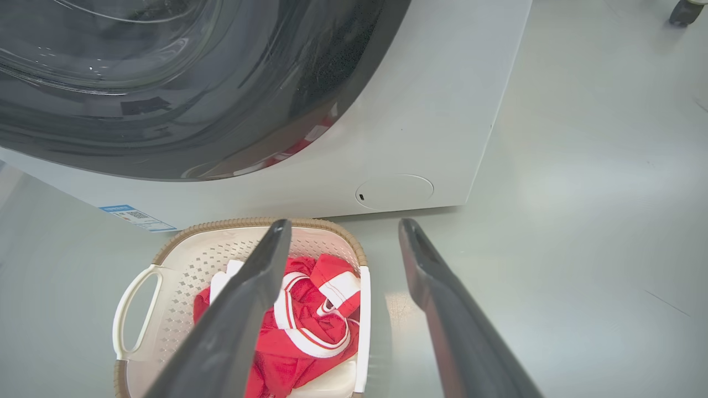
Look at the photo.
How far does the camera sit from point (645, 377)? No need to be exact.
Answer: About 0.30 metres
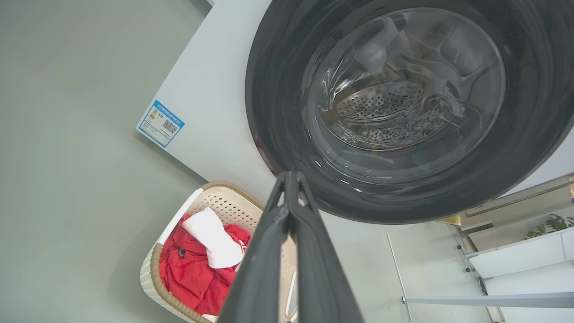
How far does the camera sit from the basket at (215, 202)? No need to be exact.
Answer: About 0.50 metres
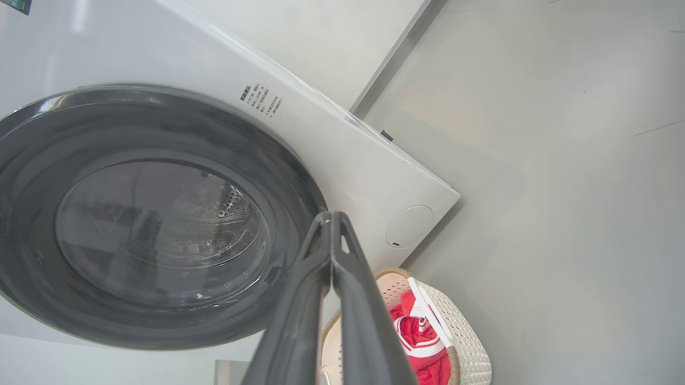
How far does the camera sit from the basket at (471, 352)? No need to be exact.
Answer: About 0.37 metres
